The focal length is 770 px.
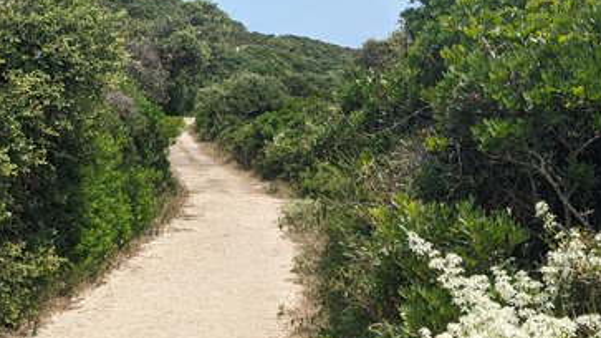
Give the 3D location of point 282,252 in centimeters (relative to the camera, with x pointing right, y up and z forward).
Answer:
(-38, -156, 1465)

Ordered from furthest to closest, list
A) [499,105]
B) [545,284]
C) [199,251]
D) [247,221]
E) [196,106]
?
[196,106] → [247,221] → [199,251] → [499,105] → [545,284]

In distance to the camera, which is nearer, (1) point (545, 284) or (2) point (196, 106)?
(1) point (545, 284)

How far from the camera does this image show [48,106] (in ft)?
33.7

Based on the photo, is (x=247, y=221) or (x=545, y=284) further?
(x=247, y=221)

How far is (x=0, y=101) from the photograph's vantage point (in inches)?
351

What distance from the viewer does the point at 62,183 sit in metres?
10.9

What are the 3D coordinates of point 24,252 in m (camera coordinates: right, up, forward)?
(-3.59, -1.10, 9.61)

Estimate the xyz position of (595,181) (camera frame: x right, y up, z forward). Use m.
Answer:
(2.06, -0.08, 5.93)

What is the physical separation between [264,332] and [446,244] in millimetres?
4927

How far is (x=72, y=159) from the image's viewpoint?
10931mm

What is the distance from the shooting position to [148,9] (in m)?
59.3

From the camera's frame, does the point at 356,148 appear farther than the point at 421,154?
Yes

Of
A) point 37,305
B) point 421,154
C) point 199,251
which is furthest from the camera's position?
point 199,251

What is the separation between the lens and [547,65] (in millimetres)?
5989

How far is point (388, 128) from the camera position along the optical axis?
8.17m

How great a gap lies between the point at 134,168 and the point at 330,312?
914 centimetres

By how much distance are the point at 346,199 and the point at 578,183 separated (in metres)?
3.21

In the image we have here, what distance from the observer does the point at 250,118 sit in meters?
31.4

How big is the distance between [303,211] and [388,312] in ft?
27.5

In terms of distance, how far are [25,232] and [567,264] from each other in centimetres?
730

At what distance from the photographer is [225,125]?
1277 inches

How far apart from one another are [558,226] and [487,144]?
772mm
